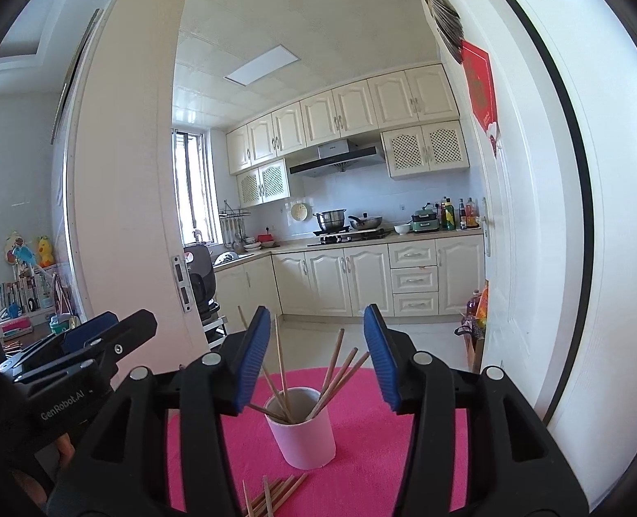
- What's the z-distance of the spot at <374, 227> from the camera? Round it. Tell me briefly.
- That's 2.3 m.
- distance camera the spot at <411, 59>
Round it. Tell me briefly.
- I'd estimate 1.6 m.
- Give me the depth of the spot at <282, 155>. Round it. Tell me briefly.
- Somewhere near 2.5 m.
